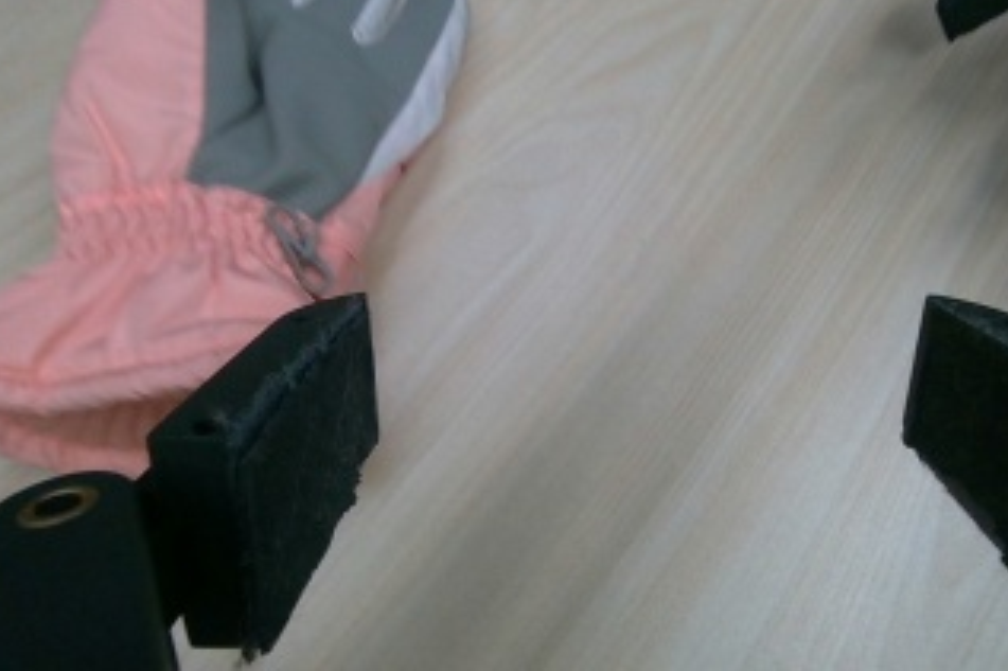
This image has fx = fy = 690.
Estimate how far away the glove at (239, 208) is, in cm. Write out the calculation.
True size ≈ 8.9 cm
Edge pixels: (57, 116), (358, 268)
Size in the image = √((358 - 57)² + (268 - 116)²) = 337 px
Distance = focal length · true size / size in the image = 690 · 8.9 / 337 = 18.2 cm
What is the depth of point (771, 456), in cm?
20.5
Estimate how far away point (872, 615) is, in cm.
18.7
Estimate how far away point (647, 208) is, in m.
0.24
